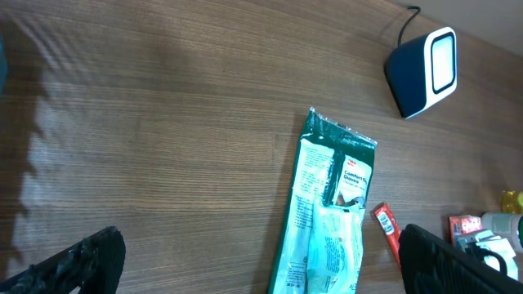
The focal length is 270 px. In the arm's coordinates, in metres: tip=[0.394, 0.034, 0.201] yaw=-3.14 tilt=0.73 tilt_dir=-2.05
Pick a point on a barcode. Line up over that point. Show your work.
Barcode: at (384, 220)
Going straight down, the gripper lands at: (185, 210)
Gap right in the image ≈ 0.295 m
Gap up in the image ≈ -0.017 m
Image right, in the arm's axes = (cos(yaw), sin(yaw)) = (cos(-3.14), sin(-3.14)) = (-1.000, -0.002)
Image up, in the arm's axes = (-sin(yaw), cos(yaw)) = (0.002, -1.000)
Move = gap right × image right + gap up × image up = 0.295 × (-1.000, -0.002) + (-0.017) × (0.002, -1.000) = (-0.295, 0.016) m
New position = tip + move = (0.394, 0.034) + (-0.295, 0.016) = (0.099, 0.050) m
Length of the move = √((-0.295)² + 0.016²) = 0.295 m
Lined up already (within 0.02 m)? 0.295 ≥ 0.02, so no
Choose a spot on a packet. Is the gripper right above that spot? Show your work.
Packet: at (320, 246)
Going straight down, the gripper lands at: (185, 210)
Gap right in the image ≈ 0.155 m
Gap up in the image ≈ -0.041 m
Image right, in the arm's axes = (cos(yaw), sin(yaw)) = (cos(-3.14), sin(-3.14)) = (-1.000, -0.002)
Image up, in the arm's axes = (-sin(yaw), cos(yaw)) = (0.002, -1.000)
Move = gap right × image right + gap up × image up = 0.155 × (-1.000, -0.002) + (-0.041) × (0.002, -1.000) = (-0.155, 0.041) m
New position = tip + move = (0.394, 0.034) + (-0.155, 0.041) = (0.239, 0.075) m
Length of the move = √((-0.155)² + 0.041²) = 0.160 m
Lined up (within 0.02 m)? 0.160 ≥ 0.02, so no
